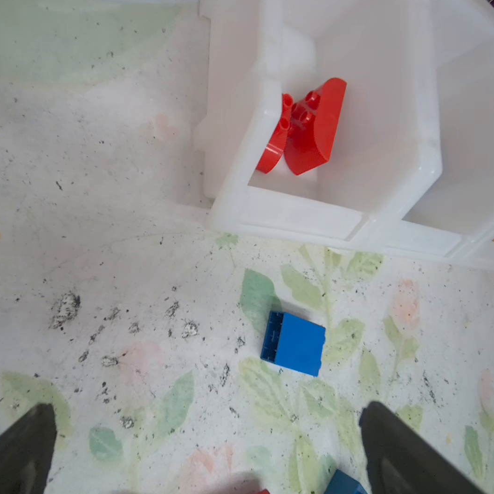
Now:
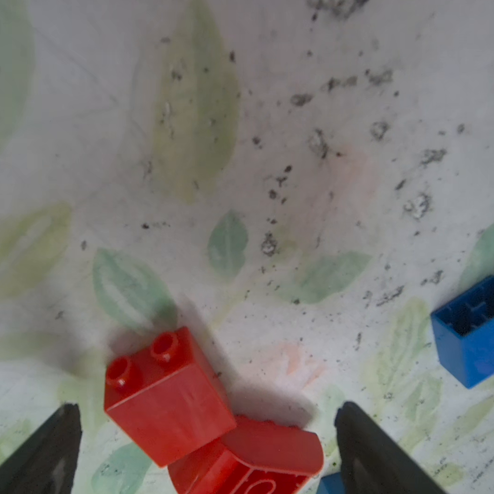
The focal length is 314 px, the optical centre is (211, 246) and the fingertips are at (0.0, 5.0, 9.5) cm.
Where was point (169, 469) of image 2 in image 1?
out of view
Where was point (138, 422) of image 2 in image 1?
out of view
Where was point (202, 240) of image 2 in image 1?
[88, 455]
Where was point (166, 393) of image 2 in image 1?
out of view
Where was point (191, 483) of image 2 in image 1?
out of view
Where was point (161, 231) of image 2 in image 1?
[61, 473]
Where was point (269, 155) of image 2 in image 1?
[89, 389]
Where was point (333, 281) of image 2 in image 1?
[183, 401]
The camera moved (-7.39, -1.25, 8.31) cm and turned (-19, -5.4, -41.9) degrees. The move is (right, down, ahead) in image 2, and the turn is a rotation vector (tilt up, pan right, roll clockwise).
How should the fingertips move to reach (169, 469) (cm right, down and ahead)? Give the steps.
Match in image 1: out of view, so can't triangulate
Depth by eye ~ 12.4 cm
Right of the camera ~ -1.6 cm
Down from the camera ~ 8.3 cm
From the fingertips = (right, down, depth) - fingertips = (-1.6, 8.3, 12.4) - (0.0, 5.0, 9.5) = (-1.6, 3.3, 2.9) cm
Between the fingers? no
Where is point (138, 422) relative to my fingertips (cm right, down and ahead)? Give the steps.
Match in image 1: out of view, so can't triangulate
Depth by eye ~ 9.7 cm
Right of the camera ~ -2.3 cm
Down from the camera ~ 5.1 cm
From the fingertips = (right, down, depth) - fingertips = (-2.3, 5.1, 9.7) - (0.0, 5.0, 9.5) = (-2.3, 0.1, 0.2) cm
Between the fingers? maybe
